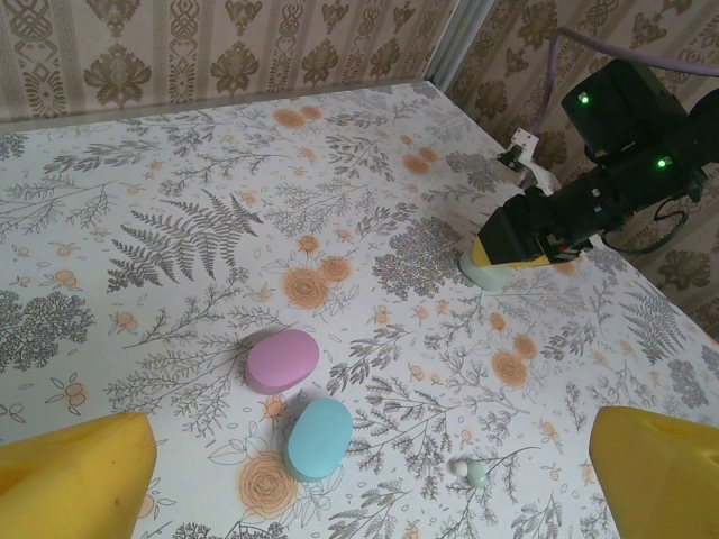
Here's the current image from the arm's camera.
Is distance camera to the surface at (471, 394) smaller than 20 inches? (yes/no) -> Yes.
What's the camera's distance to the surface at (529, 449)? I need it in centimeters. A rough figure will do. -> It's 39 centimeters away.
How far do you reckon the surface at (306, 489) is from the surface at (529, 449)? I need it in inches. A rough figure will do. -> The distance is about 8 inches.
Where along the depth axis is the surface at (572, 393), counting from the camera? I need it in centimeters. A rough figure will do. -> Depth: 45 centimeters.
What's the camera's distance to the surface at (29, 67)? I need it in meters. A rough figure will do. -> The surface at (29, 67) sits about 0.41 meters away.
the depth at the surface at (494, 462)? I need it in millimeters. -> Roughly 374 millimeters.
